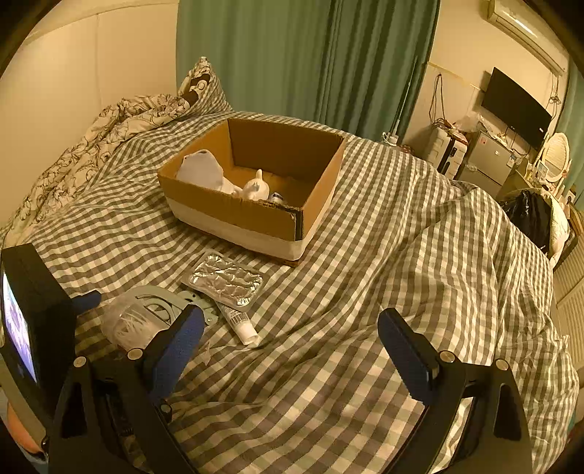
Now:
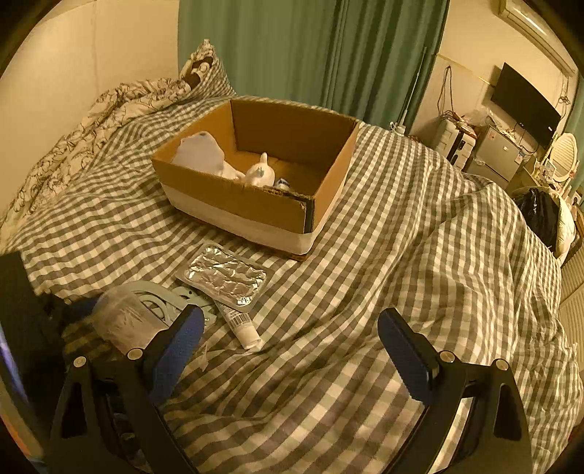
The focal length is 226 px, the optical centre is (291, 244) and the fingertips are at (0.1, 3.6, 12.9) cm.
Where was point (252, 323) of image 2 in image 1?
[250, 321]
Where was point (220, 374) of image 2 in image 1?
[221, 368]
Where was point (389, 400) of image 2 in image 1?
[371, 383]
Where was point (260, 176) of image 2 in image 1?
[256, 190]
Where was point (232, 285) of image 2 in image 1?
[232, 288]
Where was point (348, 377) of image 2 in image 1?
[335, 364]
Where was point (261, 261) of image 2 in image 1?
[258, 267]
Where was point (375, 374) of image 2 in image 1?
[358, 360]
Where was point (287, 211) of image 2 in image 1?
[280, 221]
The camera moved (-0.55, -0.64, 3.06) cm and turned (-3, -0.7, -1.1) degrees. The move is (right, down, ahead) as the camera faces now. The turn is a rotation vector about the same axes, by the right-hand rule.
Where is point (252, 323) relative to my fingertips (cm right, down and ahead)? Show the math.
Match in image 1: (250, 321)
Lens distortion: small
Corrected for the turn = (250, 321) rotated by (3, 0.7, 1.1) degrees = (252, 307)
Disparity in y = 307 − 323 = -16 px
Pixels from centre = 307 − 244 = 63 px
Depth = (focal length × move down − pixels from centre × move ahead) ÷ disparity = (226 × (-0.64) − 63 × 3.06) ÷ (-16) = (-144.64 − 192.78) ÷ (-16) = -337.42 ÷ (-16) = 21.1 cm
Right of the camera ≈ -3.9 cm
Down from the camera ≈ 7.7 cm
Offset = (right, down, depth) − fingertips = (-3.9, 7.7, 21.1) − (0.1, 3.6, 12.9) = (-4.0, 4.1, 8.2) cm
If I closed now, would that point be between the fingertips? no
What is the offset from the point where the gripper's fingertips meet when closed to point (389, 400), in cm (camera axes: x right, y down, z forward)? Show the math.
Match in image 1: (371, 383)
Lens distortion: too large to triangulate
Depth ≈ 11.7 cm
Right of the camera ≈ 6.7 cm
Down from the camera ≈ 10.8 cm
Offset = (right, down, depth) − fingertips = (6.7, 10.8, 11.7) − (0.1, 3.6, 12.9) = (6.6, 7.2, -1.2) cm
If I closed now, would that point be between the fingertips? no
